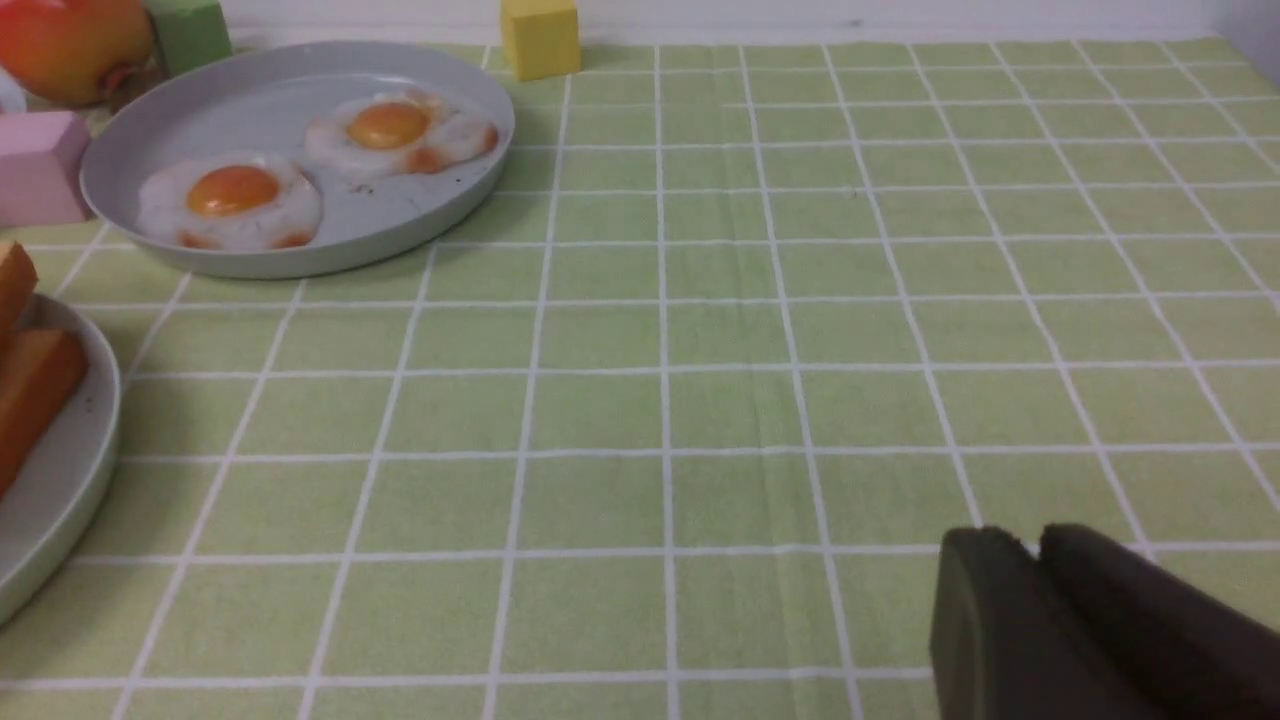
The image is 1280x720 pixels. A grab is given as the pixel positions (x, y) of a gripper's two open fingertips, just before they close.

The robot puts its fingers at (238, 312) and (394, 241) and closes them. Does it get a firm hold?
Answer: No

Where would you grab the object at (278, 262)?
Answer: [[275, 329], [359, 227]]

